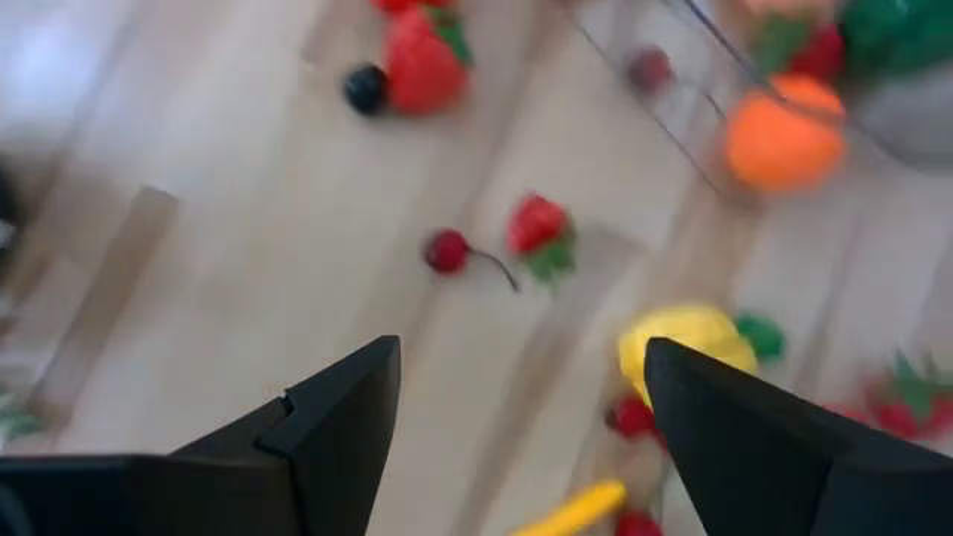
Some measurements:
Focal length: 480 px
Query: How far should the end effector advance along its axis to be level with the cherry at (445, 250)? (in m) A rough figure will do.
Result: 0.12
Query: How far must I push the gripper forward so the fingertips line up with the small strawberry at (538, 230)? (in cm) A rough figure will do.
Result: 12
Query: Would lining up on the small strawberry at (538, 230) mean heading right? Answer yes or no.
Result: Yes
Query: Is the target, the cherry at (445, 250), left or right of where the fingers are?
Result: left
